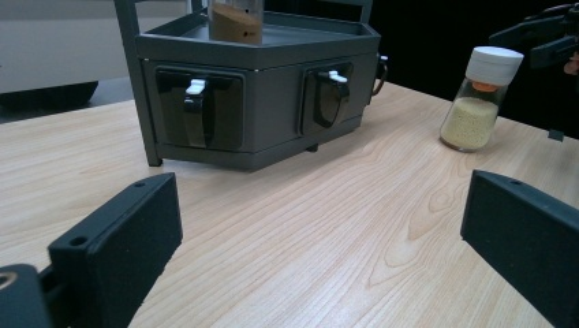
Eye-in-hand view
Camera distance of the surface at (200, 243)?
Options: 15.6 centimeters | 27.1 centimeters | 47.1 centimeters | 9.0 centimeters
27.1 centimeters
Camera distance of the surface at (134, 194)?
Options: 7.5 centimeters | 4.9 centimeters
7.5 centimeters
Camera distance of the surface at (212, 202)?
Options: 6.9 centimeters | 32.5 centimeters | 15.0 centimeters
32.5 centimeters
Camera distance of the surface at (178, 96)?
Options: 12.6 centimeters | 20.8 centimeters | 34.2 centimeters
34.2 centimeters
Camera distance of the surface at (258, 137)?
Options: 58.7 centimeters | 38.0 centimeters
38.0 centimeters
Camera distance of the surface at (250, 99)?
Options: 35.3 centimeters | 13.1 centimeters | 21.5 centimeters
35.3 centimeters
